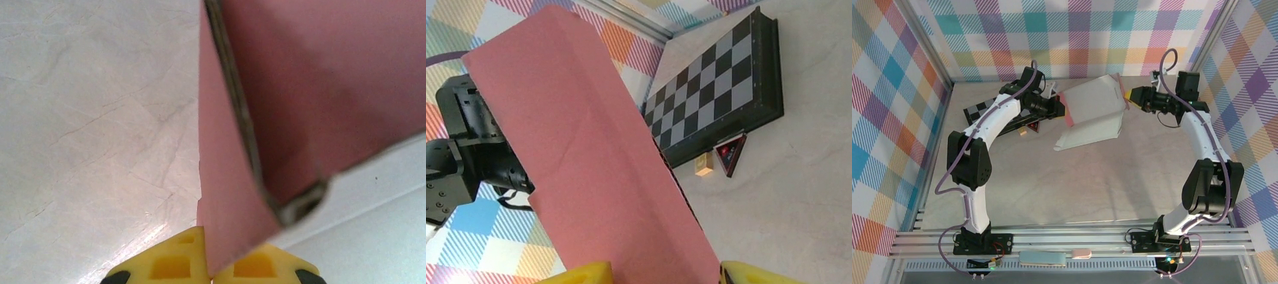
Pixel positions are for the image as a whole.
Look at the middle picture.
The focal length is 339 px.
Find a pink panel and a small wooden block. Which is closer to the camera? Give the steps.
Pink panel: at (595, 167), depth ≈ 9.2 cm
Small wooden block: at (705, 167), depth ≈ 54.9 cm
Compare the depths: 9.2 < 54.9
Closer to the camera: pink panel
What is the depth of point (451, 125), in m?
0.322
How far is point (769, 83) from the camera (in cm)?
46.3
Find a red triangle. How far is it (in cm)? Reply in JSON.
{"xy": [730, 154], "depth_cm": 51.3}
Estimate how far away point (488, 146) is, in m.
0.349
